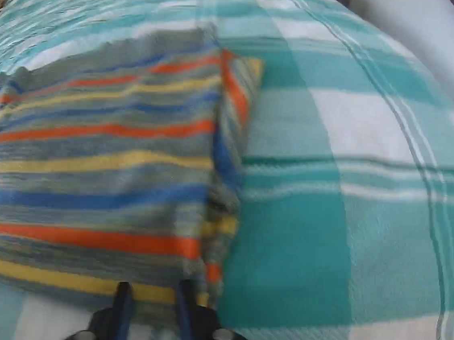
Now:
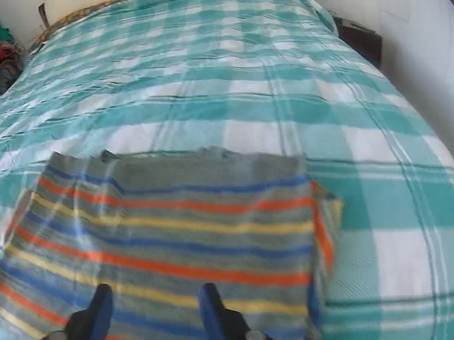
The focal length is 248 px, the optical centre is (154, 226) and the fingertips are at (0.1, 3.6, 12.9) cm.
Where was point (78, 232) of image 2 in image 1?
out of view
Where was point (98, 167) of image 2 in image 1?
[3, 78]
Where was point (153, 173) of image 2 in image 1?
[54, 71]
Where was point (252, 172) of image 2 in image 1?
[150, 48]
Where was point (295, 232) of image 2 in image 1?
[195, 86]
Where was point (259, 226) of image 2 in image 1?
[149, 86]
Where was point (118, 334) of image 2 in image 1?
out of view
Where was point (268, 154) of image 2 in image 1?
[168, 31]
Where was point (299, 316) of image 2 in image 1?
[199, 170]
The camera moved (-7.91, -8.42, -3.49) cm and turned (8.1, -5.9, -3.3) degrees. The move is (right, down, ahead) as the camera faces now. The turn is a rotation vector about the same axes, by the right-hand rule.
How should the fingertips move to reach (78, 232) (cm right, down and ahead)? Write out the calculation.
In image 1: out of view, so can't triangulate
Depth by eye ≈ 28.4 cm
Right of the camera ≈ -8.9 cm
Down from the camera ≈ 0.7 cm
From the fingertips = (right, down, depth) - fingertips = (-8.9, 0.7, 28.4) - (0.1, 3.6, 12.9) = (-9.0, -2.9, 15.5) cm
Would closing now pinch that exact spot? no
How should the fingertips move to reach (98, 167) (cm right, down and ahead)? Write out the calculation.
In image 1: (3, 78)
Lens distortion: too large to triangulate
Depth by eye ≈ 33.6 cm
Right of the camera ≈ -7.9 cm
Down from the camera ≈ -8.3 cm
From the fingertips = (right, down, depth) - fingertips = (-7.9, -8.3, 33.6) - (0.1, 3.6, 12.9) = (-8.0, -11.9, 20.7) cm
Would closing now pinch that exact spot? no
